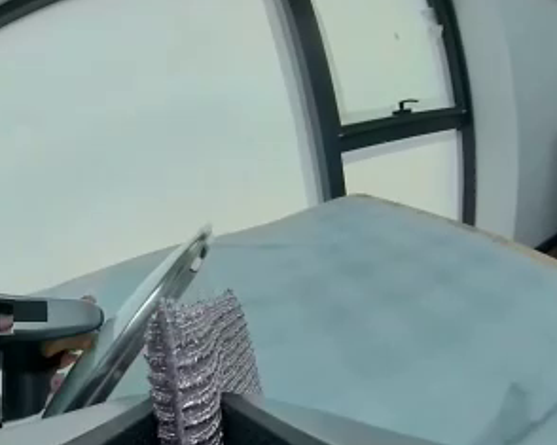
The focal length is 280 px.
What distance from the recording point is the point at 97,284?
63.9cm

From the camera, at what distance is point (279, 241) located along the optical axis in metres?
0.71

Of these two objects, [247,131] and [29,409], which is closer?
[29,409]

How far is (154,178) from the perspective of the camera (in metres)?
1.06

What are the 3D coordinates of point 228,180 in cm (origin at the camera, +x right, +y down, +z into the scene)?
(-20.3, -17.5, 117.6)

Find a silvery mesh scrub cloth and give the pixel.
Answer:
[192, 398]

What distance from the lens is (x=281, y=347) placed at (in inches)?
14.19

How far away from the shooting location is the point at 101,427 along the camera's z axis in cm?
5.6

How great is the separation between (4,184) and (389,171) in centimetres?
172.9

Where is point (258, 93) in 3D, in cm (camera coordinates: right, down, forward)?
(-6.4, -52.8, 114.5)

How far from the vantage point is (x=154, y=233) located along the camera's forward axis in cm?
110.8

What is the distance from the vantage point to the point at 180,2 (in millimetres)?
959

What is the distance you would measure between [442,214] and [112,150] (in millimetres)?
1693

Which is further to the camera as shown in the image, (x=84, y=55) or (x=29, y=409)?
(x=84, y=55)

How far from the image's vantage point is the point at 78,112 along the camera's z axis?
90.1 centimetres

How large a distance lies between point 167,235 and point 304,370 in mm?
960

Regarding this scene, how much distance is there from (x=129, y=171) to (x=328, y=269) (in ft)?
2.88

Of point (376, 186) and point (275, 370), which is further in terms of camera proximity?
point (376, 186)
